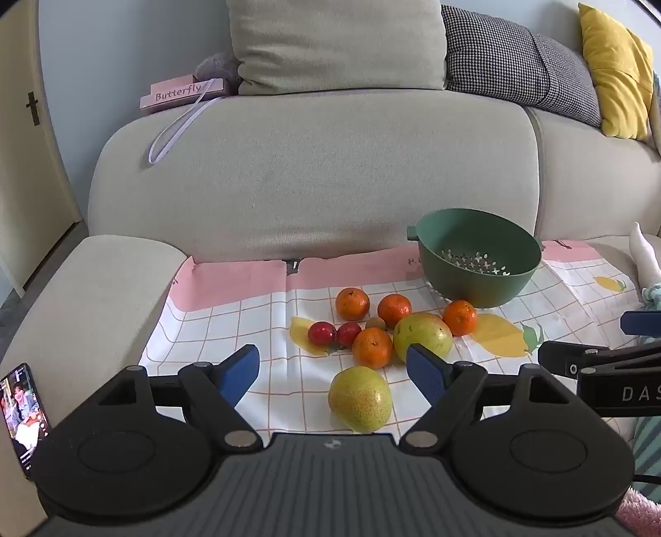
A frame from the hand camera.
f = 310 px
yellow-green pear (x, y) - (360,398)
green colander (x, y) - (479,256)
checked cloth in view - Yes
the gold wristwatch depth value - Not visible
3D distance between pixel (134,385) and the small brown fruit located at (376,322) - 32.9 centimeters
